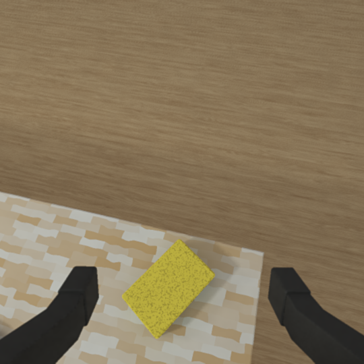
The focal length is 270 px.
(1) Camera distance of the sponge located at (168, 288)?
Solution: 0.366m
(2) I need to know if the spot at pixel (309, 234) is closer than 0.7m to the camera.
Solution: no
